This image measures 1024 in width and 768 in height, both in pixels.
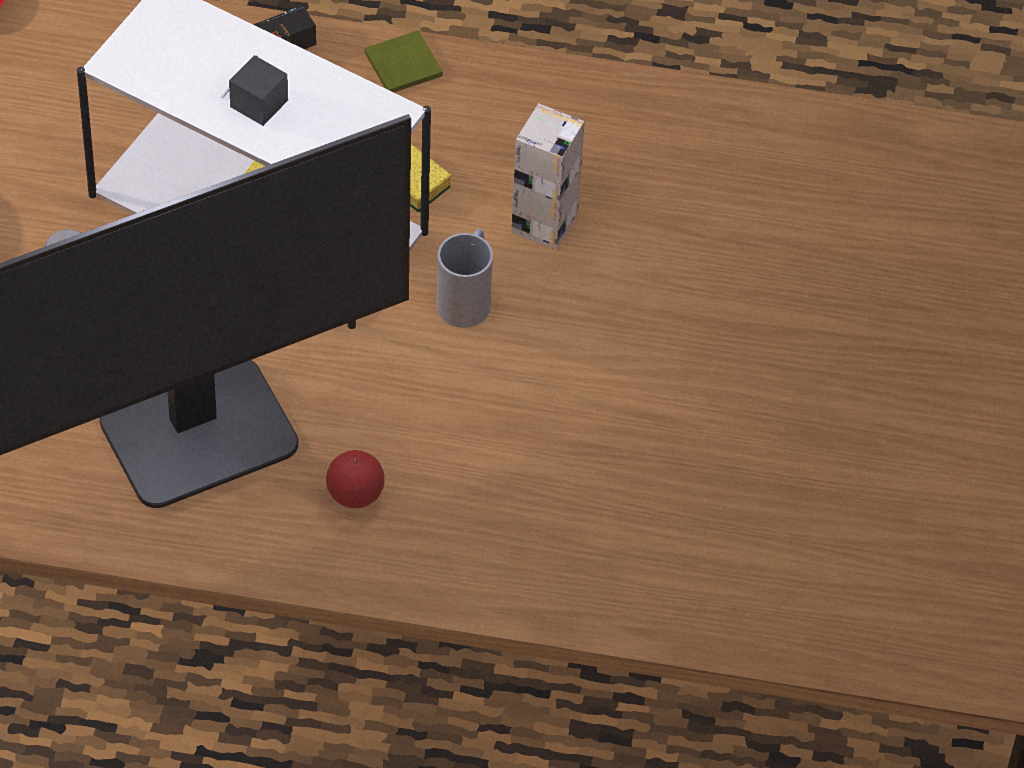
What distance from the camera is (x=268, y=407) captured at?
16.198 ft

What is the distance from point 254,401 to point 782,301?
0.712 m

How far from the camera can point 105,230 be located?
449.6 centimetres

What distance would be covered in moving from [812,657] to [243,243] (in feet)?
2.849

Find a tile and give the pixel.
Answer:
(403, 62)

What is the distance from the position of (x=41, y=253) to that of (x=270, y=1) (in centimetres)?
181.1

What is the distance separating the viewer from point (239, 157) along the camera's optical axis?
5173mm

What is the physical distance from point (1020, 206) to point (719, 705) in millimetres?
851

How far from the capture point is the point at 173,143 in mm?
5184

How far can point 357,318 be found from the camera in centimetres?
488.2

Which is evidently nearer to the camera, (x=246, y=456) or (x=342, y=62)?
(x=246, y=456)

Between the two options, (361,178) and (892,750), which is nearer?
(361,178)

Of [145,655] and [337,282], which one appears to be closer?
[337,282]

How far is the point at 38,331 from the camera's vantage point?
15.045 feet

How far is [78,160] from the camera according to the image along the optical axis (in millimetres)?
5175

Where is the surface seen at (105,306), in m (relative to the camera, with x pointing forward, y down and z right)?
(4.610, -0.093, -0.487)

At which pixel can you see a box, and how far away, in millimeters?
[547, 176], 4995 millimeters

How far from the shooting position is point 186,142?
17.013 ft

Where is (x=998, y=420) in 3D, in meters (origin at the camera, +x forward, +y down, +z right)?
(4.972, 0.047, 0.629)
